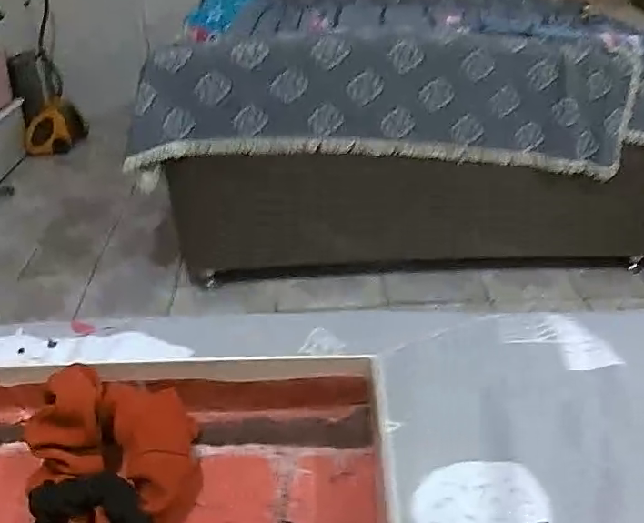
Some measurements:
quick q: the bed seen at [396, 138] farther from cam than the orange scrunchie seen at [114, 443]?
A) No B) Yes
B

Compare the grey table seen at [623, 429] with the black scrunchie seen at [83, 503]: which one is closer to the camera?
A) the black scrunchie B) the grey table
A

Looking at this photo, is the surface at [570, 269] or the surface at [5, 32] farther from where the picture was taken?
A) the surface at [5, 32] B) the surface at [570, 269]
A

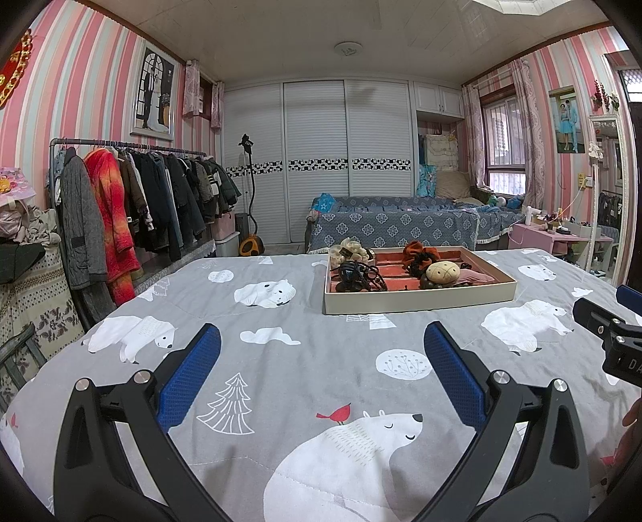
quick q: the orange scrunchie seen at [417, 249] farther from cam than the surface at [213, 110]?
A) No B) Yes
A

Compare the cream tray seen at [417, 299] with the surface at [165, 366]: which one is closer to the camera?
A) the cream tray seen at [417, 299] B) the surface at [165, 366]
B

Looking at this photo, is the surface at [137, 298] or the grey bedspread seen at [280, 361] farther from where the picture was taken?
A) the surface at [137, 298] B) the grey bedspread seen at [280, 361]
A

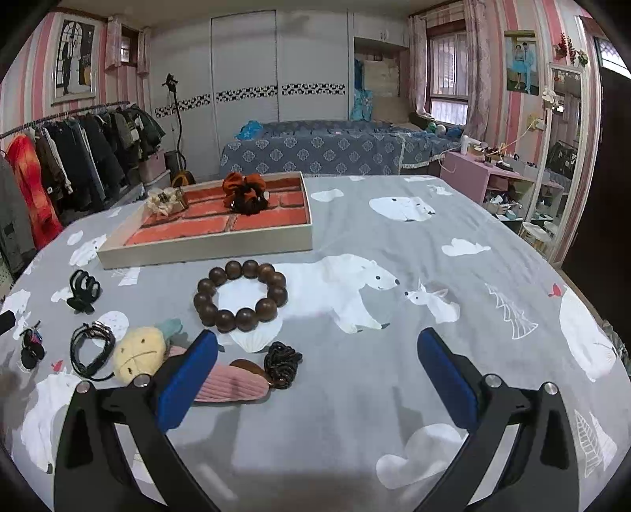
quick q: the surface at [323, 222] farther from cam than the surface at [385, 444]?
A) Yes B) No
A

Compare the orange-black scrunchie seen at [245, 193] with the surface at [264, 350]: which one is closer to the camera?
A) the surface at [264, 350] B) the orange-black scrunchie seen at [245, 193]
A

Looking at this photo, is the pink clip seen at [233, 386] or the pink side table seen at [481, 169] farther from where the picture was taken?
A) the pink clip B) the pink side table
B

